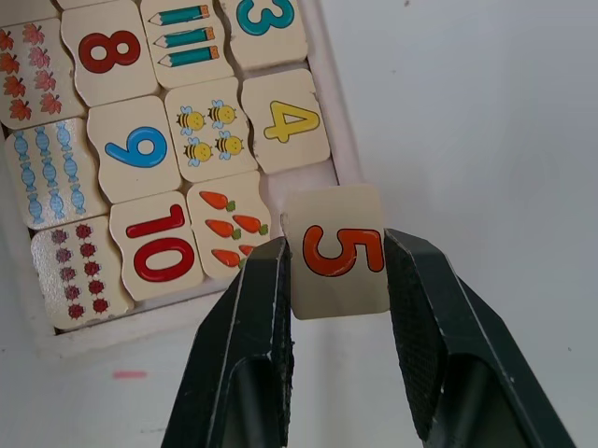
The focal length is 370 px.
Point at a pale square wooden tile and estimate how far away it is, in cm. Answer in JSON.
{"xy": [335, 249], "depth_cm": 9.5}
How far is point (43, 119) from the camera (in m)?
0.13
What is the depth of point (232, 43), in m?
0.13
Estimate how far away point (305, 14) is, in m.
0.13
